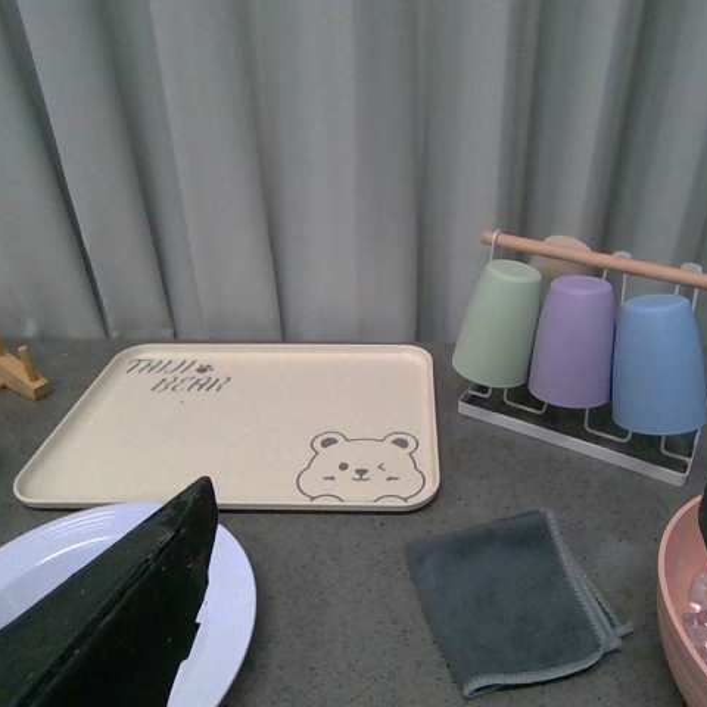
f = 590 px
1. With the camera held level facing south, which way from centre lies the plate seen at (25,567), west or east?
[1] east
[2] west
1
2. From the middle of the image, which direction, left or right, should a sideways sweep go so that it meets the grey cloth seen at (517,617) on its way to the border?
[1] left
[2] right
2
3. To slide the plate seen at (25,567) away from the centre of the photo, which side of it should you push on, right or left?
[1] left
[2] right
2
4. Which side of the frame should the arm head for if it wants to avoid the grey cloth seen at (517,617): right or left?
[1] right
[2] left
2
